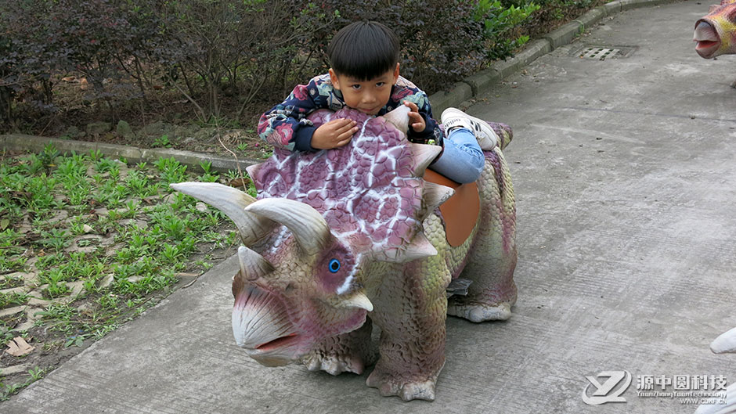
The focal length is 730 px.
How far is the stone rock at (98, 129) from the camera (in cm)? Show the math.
Opposite edges: (86, 130), (111, 125)
True span ≈ 22.0 cm
Span in pixels = √((111 - 86)² + (130 - 125)²) = 25 px
Distance from the camera = focal length · true span / span in pixels = 730 · 22.0 / 25 = 642.4 cm
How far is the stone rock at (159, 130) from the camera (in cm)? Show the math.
Opposite edges: (138, 131), (174, 128)
True span ≈ 30.0 cm
Span in pixels = √((174 - 138)² + (131 - 128)²) = 36 px
Distance from the camera = focal length · true span / span in pixels = 730 · 30.0 / 36 = 608.3 cm
